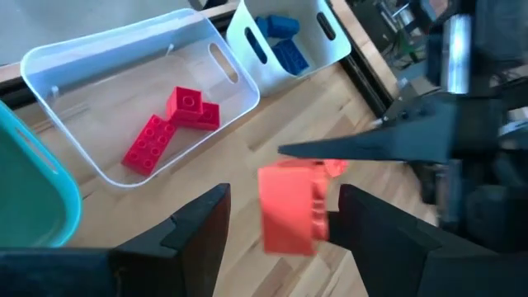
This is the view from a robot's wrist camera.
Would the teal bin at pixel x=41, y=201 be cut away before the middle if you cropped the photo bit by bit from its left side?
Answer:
Yes
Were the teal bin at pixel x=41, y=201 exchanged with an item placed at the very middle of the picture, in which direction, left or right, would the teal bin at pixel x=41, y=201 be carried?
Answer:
Right
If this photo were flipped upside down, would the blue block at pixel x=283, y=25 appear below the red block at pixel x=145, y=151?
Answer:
Yes
